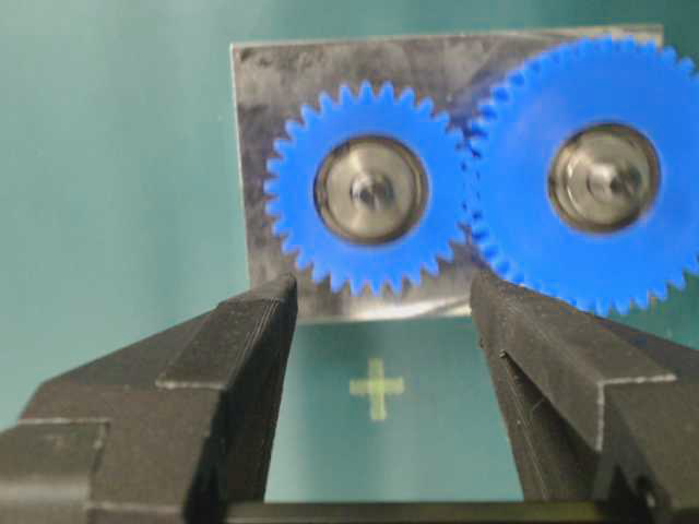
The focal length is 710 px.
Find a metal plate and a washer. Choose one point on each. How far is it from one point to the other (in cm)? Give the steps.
Metal plate: pixel (262, 76), depth ≈ 24.6 cm
Washer: pixel (336, 197), depth ≈ 21.4 cm
Gap across the image ≈ 5.2 cm
Depth gap = 24.6 - 21.4 = 3.2 cm
Distance = sqrt(gap across the image^2 + depth gap^2) = sqrt(5.2^2 + 3.2^2) = 6.1 cm
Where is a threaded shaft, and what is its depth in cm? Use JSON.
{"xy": [372, 192], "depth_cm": 20.1}
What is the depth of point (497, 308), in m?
0.133
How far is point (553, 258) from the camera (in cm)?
21.8
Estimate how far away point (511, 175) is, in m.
0.213
